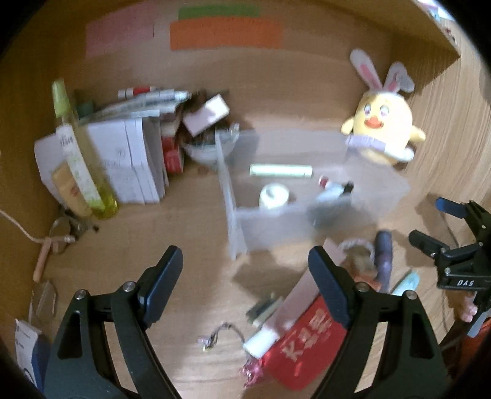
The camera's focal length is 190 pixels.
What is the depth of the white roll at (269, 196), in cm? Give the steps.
Actual size ≈ 3.9 cm
Edges: (259, 196), (289, 196)
Apparent size = 289 − 259 = 30 px
Distance from the camera = focal length × actual size / apparent size = 190 × 3.9 / 30 = 24.7 cm
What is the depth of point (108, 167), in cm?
21.5
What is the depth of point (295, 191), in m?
0.29
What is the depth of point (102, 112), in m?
0.20
